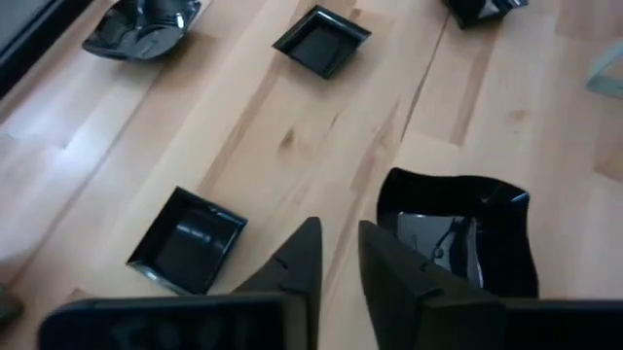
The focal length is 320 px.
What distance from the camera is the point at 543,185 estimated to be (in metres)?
0.224

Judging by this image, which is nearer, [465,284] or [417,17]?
[465,284]

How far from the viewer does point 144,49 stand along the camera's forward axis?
0.285 m

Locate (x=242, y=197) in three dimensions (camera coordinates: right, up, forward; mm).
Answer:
(-54, -15, 240)

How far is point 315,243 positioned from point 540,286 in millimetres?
192

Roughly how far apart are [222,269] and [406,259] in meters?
0.174

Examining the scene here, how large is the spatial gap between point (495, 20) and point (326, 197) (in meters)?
0.228

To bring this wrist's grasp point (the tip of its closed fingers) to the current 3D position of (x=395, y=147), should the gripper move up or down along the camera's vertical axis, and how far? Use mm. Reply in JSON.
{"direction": "up", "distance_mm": 43}

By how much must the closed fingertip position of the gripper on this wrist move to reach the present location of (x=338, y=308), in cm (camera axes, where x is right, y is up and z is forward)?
(0.6, -6.6, 9.5)

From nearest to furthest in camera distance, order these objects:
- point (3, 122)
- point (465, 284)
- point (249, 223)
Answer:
point (465, 284) < point (249, 223) < point (3, 122)

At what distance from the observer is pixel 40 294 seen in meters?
0.224

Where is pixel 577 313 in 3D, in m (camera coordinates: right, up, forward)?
(0.031, -0.016, 0.036)

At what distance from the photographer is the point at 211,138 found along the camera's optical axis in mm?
262

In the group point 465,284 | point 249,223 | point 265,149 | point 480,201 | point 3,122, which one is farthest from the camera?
point 3,122

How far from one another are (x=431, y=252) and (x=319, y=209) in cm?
8.2

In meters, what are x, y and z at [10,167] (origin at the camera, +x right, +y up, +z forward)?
(-0.260, 0.009, 0.267)

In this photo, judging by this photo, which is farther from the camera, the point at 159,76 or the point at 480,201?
the point at 159,76

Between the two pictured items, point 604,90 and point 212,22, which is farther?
point 212,22

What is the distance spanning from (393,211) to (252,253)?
10.4cm

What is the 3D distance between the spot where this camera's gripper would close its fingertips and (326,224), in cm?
11.8

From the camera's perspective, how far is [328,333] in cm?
20.0

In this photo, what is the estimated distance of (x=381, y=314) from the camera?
0.081m

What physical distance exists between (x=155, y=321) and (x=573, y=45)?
36.0cm

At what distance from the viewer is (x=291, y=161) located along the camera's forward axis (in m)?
0.248

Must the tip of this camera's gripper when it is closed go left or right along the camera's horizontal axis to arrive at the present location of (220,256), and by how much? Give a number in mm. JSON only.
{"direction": "left", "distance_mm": 73}

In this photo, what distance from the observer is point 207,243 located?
21.6 cm

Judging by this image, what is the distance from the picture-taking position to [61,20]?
0.326m
